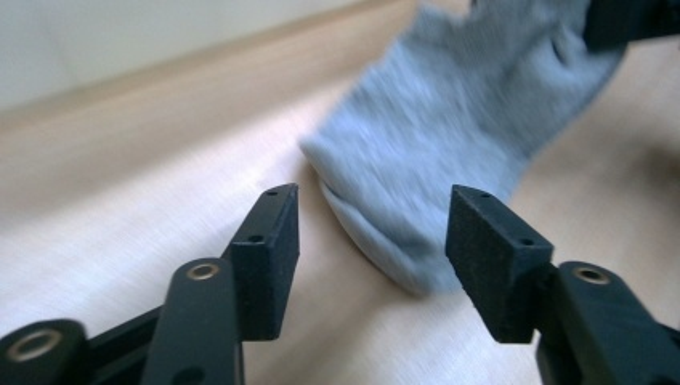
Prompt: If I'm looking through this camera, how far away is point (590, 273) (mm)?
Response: 59 mm.

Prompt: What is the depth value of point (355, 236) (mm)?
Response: 119 mm.

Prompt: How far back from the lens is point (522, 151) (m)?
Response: 0.150 m.

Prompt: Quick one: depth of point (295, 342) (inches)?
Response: 4.2 in.

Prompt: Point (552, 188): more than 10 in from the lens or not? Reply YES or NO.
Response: NO.

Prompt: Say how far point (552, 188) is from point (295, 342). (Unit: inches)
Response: 5.7 in.

